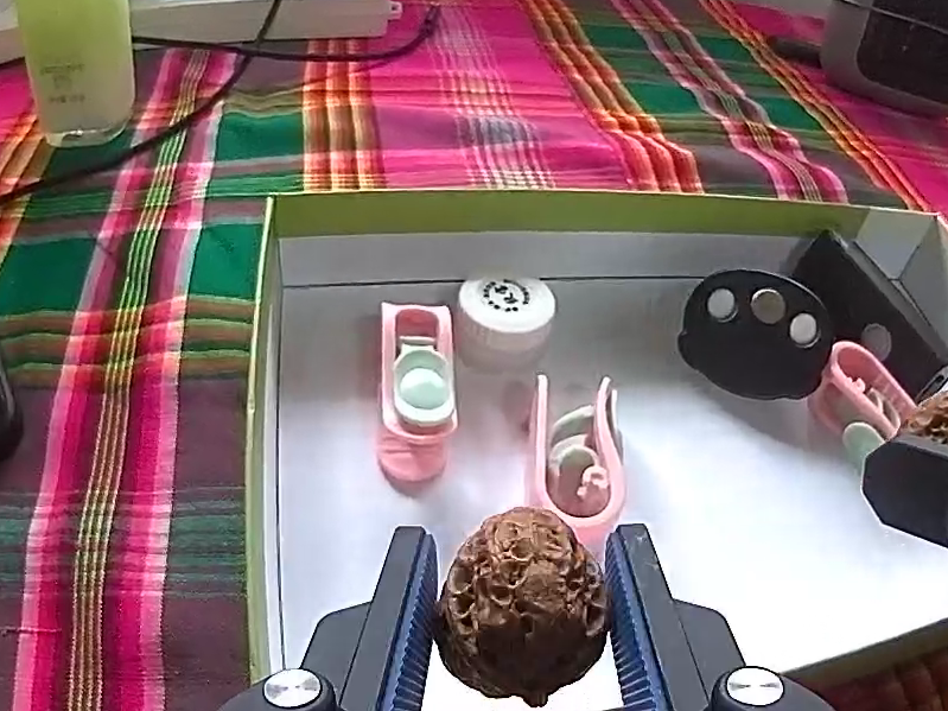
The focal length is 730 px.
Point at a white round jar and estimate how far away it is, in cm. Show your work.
Pixel: (508, 322)
Edges: (506, 278), (506, 374)
Apparent size = 374 - 278 = 96 px
True size ≈ 2.7 cm
Distance = focal length · true size / apparent size = 730 · 2.7 / 96 = 20.5 cm
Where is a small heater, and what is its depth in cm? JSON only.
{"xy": [917, 1], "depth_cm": 35.1}
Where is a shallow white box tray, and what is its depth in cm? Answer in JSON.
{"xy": [330, 245], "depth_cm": 20.7}
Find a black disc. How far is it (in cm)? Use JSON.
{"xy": [757, 328], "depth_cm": 20.8}
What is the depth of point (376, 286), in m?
0.22
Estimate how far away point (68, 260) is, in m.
0.21
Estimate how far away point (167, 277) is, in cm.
21.3
